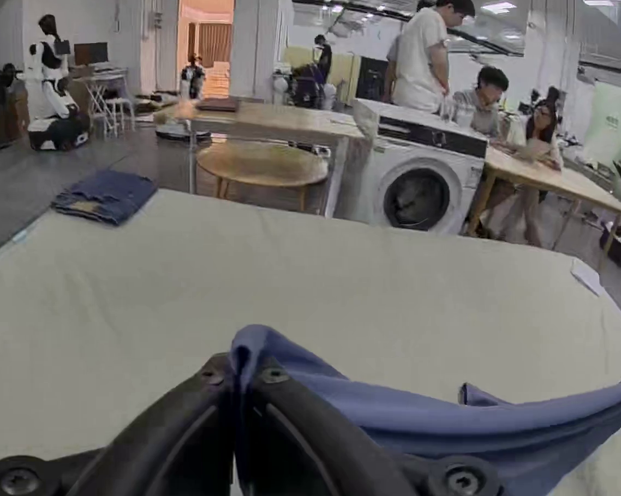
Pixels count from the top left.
**Question:** quick check: the point at (x=177, y=326) or the point at (x=215, y=228) closer to cam?
**Answer:** The point at (x=177, y=326)

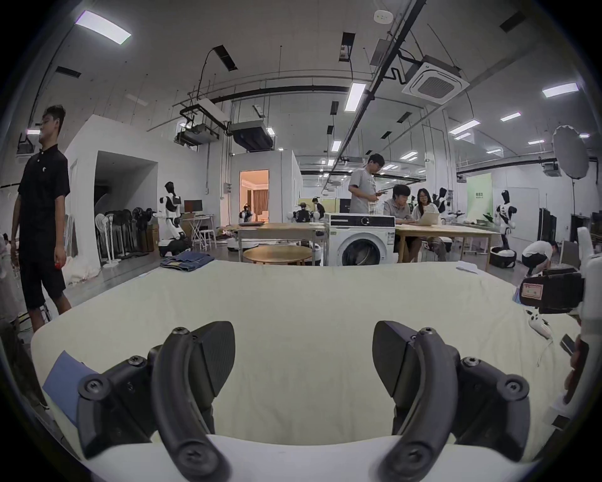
**Question:** quick check: the point at (x=174, y=322) or the point at (x=264, y=299) closer to cam?
**Answer:** The point at (x=174, y=322)

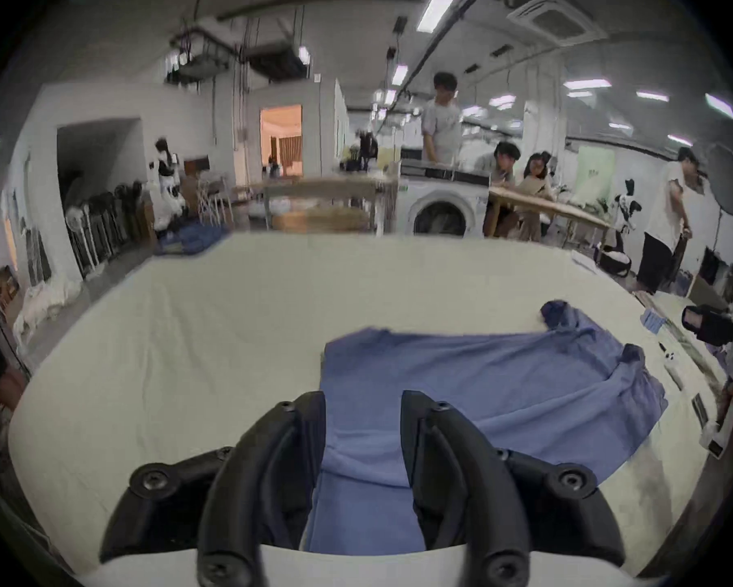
**Question:** quick check: the point at (x=335, y=307) or the point at (x=243, y=370) closer to cam?
**Answer:** The point at (x=243, y=370)

